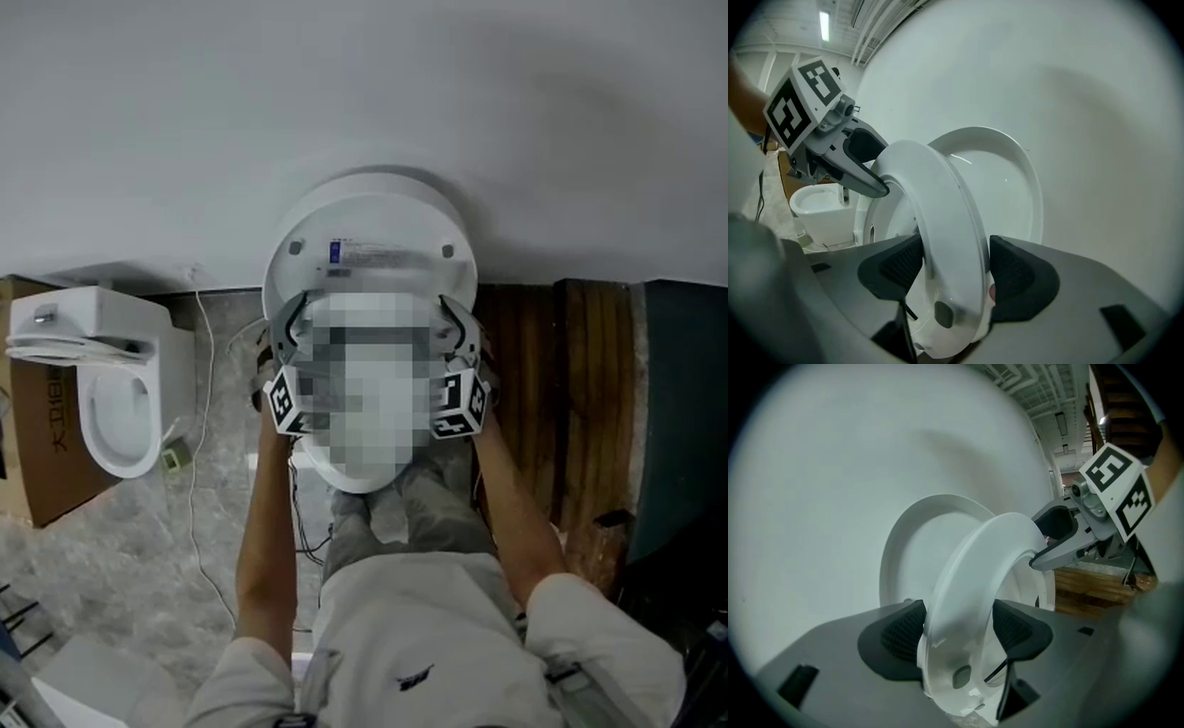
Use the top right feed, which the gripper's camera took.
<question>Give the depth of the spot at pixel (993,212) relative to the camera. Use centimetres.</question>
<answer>22.0 centimetres</answer>
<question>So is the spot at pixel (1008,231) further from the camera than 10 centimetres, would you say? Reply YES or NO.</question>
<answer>YES</answer>
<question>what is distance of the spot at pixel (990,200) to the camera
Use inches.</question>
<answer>9.0 inches</answer>
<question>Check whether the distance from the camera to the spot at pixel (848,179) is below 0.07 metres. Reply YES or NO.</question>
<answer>NO</answer>
